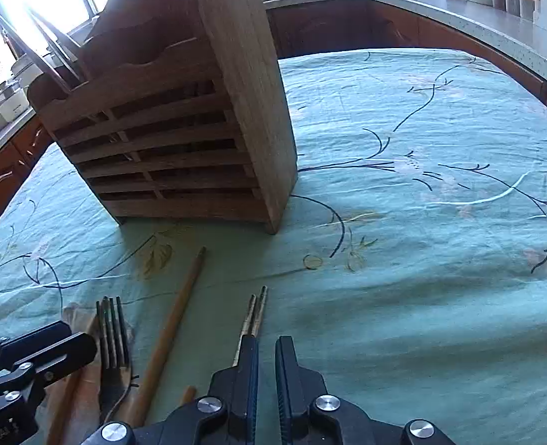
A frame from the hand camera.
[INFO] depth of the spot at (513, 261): 0.121 m
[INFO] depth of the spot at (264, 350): 0.124 m
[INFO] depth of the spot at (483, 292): 0.116 m
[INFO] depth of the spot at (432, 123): 0.218 m
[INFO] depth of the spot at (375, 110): 0.245 m
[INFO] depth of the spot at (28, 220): 0.281 m
